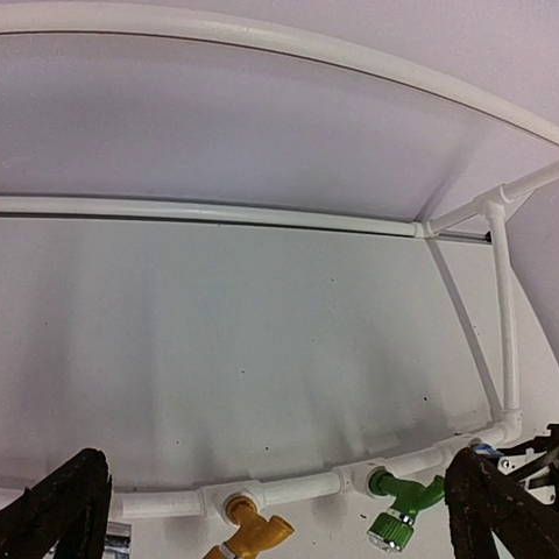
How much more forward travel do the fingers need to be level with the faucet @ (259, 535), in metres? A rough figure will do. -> 0.08 m or so.
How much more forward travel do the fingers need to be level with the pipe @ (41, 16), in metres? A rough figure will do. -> 0.18 m or so.
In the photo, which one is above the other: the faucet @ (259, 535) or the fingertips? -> In the photo, the fingertips are above the faucet @ (259, 535).
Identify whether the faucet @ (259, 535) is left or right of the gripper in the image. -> Going by the photo, left.
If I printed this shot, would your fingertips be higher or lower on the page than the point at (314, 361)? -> In the shot, the fingertips appear lower than the point at (314, 361).
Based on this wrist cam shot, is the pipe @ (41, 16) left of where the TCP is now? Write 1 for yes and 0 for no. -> 1
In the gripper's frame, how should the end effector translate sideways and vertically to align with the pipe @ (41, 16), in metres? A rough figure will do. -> Go 0.15 m to the left and 0.16 m up.
